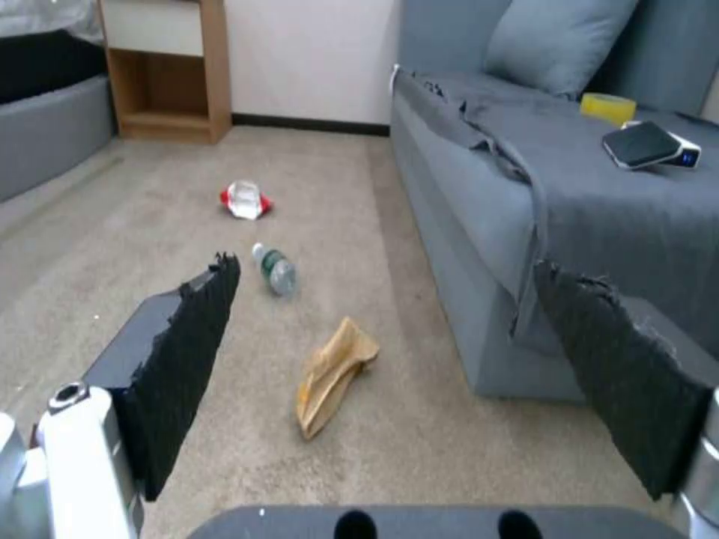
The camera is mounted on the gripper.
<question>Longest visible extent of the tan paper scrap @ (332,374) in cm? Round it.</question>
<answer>about 18 cm</answer>
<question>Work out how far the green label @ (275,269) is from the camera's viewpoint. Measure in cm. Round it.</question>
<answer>about 80 cm</answer>
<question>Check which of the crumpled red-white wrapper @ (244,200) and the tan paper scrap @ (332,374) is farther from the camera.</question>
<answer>the crumpled red-white wrapper</answer>
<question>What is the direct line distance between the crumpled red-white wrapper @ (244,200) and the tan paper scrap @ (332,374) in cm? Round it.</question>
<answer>about 65 cm</answer>
